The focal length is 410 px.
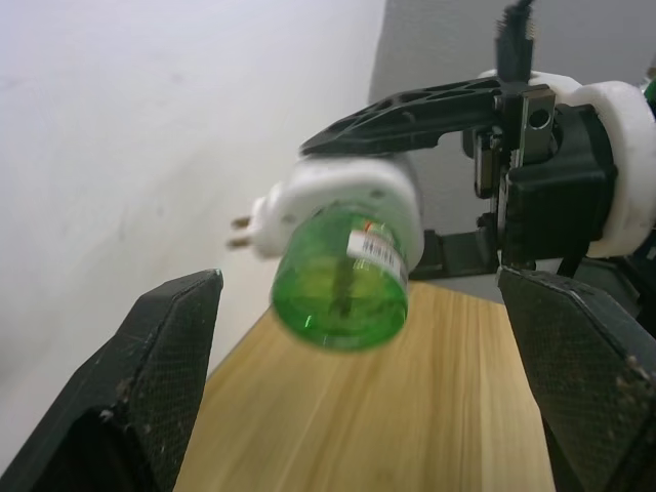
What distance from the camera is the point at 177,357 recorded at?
0.072m

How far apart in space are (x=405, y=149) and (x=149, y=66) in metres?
0.148

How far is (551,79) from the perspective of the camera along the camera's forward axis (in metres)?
0.147

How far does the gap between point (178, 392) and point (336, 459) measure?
269mm

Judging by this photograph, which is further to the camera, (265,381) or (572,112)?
(265,381)

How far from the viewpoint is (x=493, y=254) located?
0.153 m

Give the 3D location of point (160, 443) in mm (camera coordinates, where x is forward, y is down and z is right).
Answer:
(65, 32, -27)

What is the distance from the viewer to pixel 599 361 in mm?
66

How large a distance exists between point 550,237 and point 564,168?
0.075 ft

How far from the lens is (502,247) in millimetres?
141

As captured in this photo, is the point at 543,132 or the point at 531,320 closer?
the point at 531,320

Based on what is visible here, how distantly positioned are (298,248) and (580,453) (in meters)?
0.084

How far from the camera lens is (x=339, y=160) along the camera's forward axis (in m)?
0.139

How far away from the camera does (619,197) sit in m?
0.120

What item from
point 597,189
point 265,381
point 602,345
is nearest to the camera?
point 602,345

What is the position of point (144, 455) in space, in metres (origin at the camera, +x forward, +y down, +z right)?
(0.061, 0.032, -0.028)

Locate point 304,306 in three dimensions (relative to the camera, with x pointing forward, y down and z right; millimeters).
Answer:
(123, 19, -6)

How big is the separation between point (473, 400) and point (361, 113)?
1.043ft

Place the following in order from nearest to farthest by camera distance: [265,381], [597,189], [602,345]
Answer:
[602,345] → [597,189] → [265,381]

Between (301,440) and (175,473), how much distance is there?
0.265 meters

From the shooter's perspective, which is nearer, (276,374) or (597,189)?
(597,189)

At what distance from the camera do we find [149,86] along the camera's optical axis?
0.208 m

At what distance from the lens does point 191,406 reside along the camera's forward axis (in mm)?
77
